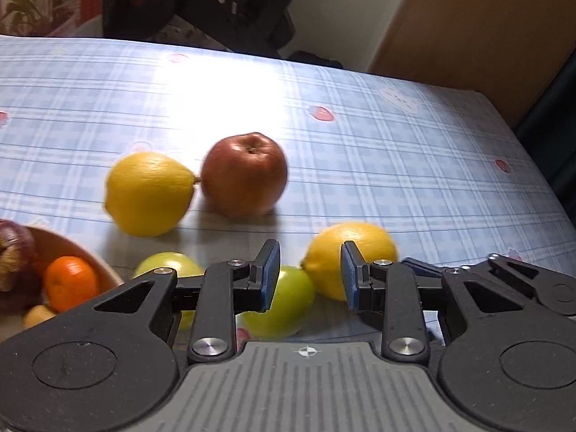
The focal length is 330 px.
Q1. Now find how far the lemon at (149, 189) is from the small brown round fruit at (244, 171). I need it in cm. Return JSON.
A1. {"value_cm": 6.2}

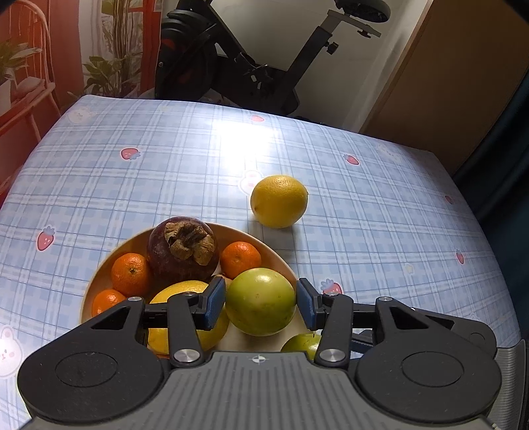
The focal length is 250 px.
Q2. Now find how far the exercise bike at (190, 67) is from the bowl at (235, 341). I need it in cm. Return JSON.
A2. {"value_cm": 112.5}

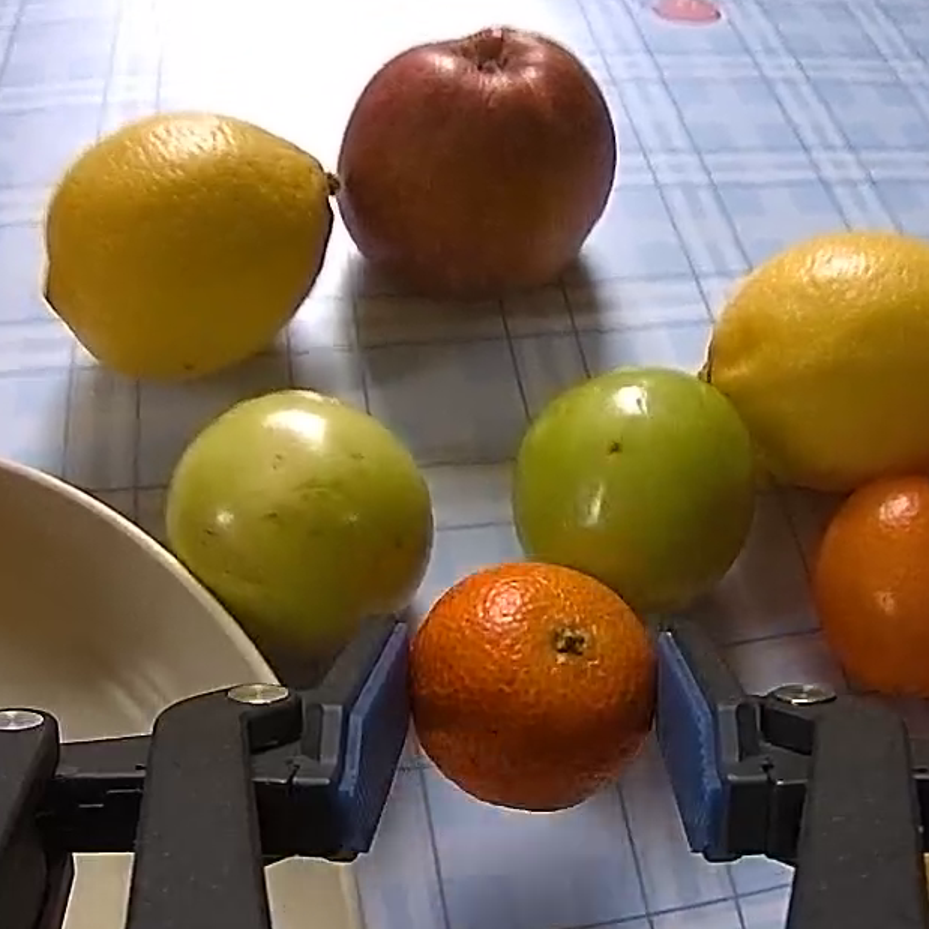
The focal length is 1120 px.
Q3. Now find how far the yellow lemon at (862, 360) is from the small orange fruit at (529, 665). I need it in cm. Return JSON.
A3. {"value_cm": 10.3}

